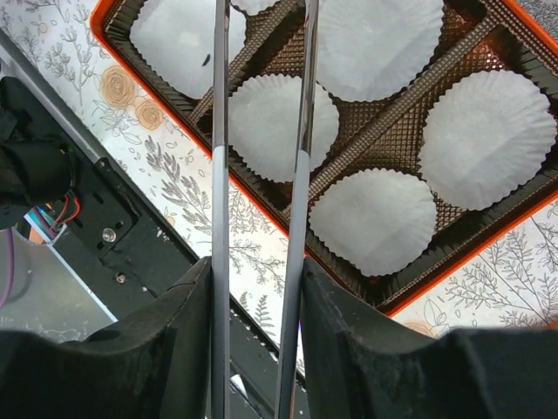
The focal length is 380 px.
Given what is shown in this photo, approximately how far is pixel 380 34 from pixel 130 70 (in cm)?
19.0

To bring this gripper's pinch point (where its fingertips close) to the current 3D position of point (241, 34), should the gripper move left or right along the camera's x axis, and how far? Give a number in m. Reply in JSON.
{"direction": "left", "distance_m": 0.022}

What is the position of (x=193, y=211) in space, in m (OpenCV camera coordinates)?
(-0.082, 0.002, 0.361)

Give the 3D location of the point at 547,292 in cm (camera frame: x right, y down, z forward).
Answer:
(21.3, 6.6, 30.7)

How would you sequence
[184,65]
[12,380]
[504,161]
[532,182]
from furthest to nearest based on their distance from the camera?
[184,65], [504,161], [532,182], [12,380]

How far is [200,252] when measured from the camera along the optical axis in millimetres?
369

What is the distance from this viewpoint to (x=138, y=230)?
379mm

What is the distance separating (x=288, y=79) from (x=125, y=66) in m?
0.125

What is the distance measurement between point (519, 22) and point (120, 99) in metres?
0.316

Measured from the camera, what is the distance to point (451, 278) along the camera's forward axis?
32.1 cm

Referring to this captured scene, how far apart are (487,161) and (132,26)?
0.302 metres

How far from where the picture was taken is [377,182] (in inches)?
12.20

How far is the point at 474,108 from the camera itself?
0.283 metres

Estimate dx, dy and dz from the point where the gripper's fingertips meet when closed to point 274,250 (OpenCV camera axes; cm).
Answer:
(0.4, 1.9, 20.3)

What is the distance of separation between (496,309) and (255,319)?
21.3 centimetres

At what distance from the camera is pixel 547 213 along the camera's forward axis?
11.55 inches

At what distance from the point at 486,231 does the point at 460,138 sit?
74mm

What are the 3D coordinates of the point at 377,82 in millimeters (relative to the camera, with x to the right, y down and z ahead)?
(73, -95, 286)

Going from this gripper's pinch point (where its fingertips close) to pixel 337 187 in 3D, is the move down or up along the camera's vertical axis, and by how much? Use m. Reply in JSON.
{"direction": "up", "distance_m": 0.039}

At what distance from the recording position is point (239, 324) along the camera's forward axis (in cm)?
37.7

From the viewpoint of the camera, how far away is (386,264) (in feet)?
1.052

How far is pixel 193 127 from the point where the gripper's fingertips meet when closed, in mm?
173

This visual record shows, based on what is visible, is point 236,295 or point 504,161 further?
point 236,295

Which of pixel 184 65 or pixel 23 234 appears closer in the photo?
pixel 184 65

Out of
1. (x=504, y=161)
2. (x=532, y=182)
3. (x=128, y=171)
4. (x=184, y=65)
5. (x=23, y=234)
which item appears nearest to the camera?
(x=532, y=182)

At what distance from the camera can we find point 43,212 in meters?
0.393

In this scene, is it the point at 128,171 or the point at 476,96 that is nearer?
the point at 476,96
